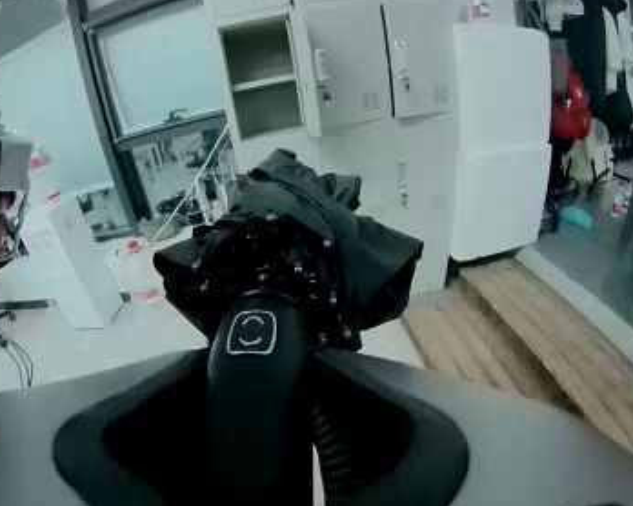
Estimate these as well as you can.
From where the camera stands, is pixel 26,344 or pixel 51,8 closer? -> pixel 51,8
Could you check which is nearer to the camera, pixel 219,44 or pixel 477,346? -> pixel 219,44
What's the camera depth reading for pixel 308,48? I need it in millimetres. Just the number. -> 620
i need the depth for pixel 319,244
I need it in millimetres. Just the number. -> 129
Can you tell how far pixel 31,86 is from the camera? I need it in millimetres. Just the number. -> 1156
